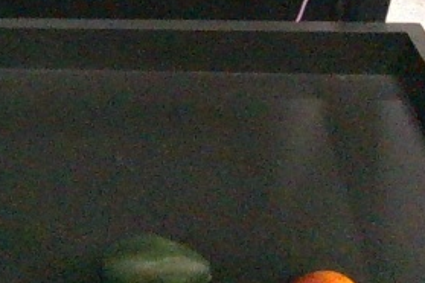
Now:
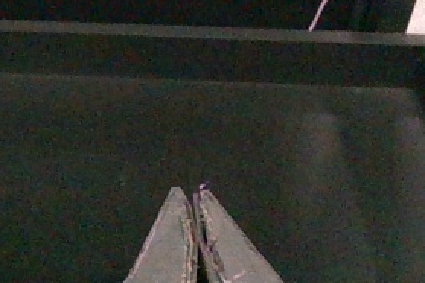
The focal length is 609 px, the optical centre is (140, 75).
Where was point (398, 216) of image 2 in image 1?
[379, 187]
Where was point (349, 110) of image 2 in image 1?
[334, 95]
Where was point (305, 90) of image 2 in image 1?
[293, 78]
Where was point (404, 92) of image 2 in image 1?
[386, 78]
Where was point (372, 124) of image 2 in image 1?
[356, 107]
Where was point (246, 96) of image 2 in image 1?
[236, 85]
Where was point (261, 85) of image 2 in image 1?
[251, 75]
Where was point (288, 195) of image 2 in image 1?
[275, 170]
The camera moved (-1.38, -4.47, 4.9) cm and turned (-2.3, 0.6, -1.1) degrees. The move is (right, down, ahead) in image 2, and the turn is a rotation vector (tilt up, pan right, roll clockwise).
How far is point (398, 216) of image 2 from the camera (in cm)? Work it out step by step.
In image 1: (379, 187)
Lens distortion: small
With the camera's turn undone = (379, 187) rotated by (2.3, -0.6, 1.1) degrees = (368, 166)
Parallax in y = 166 − 216 = -50 px
Pixels from centre = 166 − 75 = 91 px
Depth = (focal length × move down − pixels from centre × move ahead) ÷ parallax = (609 × (-4.47) − 91 × 4.9) ÷ (-50) = (-2722.23 − 445.9) ÷ (-50) = -3168.13 ÷ (-50) = 63.4 cm
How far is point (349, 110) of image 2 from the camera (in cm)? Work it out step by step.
In image 1: (334, 95)
Lens distortion: small
With the camera's turn undone = (334, 95) rotated by (2.3, -0.6, 1.1) degrees = (327, 74)
Parallax in y = 74 − 110 = -36 px
Pixels from centre = 74 − 75 = -1 px
Depth = (focal length × move down − pixels from centre × move ahead) ÷ parallax = (609 × (-4.47) − (-1) × 4.9) ÷ (-36) = (-2722.23 − (-4.9)) ÷ (-36) = -2717.33 ÷ (-36) = 75.5 cm
